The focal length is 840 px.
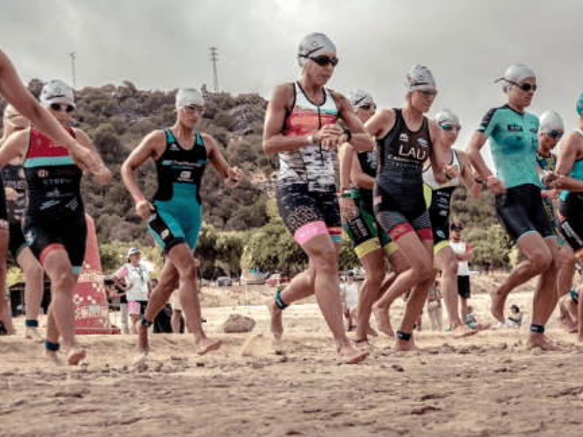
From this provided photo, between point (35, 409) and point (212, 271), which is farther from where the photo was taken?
point (212, 271)

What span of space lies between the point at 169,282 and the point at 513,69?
140 inches

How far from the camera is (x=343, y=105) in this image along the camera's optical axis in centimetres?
647

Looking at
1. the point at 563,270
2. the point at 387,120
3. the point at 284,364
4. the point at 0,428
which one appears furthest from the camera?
the point at 563,270

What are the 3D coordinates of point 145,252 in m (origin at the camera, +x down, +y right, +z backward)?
(2.04, -8.64, -50.10)

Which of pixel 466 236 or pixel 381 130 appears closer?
pixel 381 130

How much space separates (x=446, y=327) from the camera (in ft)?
57.7

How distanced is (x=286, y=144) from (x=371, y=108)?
408cm

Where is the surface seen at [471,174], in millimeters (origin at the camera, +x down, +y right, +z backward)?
(-441, 1812, -8458)

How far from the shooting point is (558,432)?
9.15 ft

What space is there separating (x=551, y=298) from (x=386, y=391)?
377 centimetres

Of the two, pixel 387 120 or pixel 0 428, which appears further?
pixel 387 120

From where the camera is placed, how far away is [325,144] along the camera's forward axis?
555 cm

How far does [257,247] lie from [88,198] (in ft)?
84.5

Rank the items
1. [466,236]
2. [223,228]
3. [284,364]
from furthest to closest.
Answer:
1. [223,228]
2. [466,236]
3. [284,364]

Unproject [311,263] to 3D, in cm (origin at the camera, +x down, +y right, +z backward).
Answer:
(34, 15, -642)

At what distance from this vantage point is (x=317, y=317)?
22.8 m

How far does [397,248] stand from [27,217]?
3.09 meters

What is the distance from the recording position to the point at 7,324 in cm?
965

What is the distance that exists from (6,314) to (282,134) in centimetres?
472

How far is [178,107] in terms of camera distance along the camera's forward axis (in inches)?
298

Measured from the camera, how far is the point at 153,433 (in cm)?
279

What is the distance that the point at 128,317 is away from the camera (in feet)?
47.1
